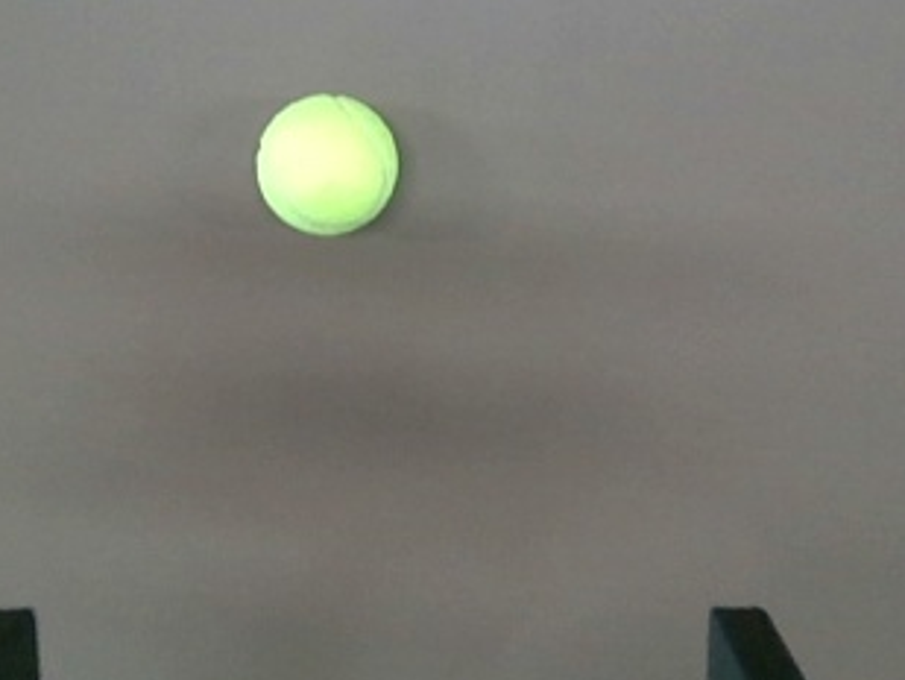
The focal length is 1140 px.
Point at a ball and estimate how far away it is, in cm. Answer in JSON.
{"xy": [326, 162], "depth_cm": 51.9}
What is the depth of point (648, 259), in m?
0.583
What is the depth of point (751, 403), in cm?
59.9
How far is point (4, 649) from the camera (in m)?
0.146
